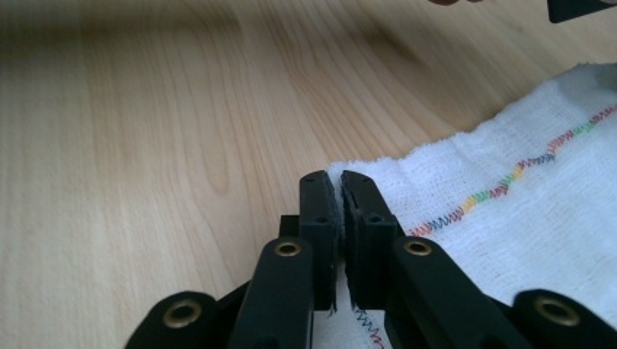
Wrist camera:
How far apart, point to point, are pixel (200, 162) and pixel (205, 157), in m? Looks like 0.003 metres.
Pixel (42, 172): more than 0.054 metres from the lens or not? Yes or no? yes
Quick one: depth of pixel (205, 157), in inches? Depth: 5.3 inches.
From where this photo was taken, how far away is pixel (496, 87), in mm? 189 millimetres or so.
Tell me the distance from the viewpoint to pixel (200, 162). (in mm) It's about 133 millimetres away.
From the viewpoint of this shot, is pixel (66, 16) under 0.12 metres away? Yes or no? no
